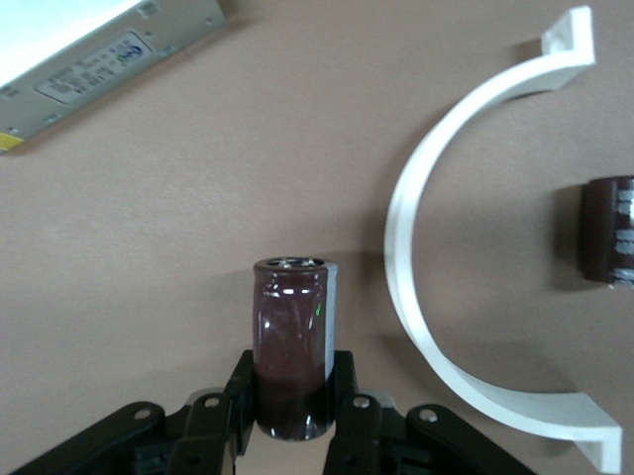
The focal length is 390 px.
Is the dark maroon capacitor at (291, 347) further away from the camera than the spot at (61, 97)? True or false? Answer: False
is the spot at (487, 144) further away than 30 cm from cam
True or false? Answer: False
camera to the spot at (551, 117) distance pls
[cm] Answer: About 18 cm.
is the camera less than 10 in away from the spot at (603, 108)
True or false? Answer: True
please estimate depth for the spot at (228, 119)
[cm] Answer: That's 18 cm.
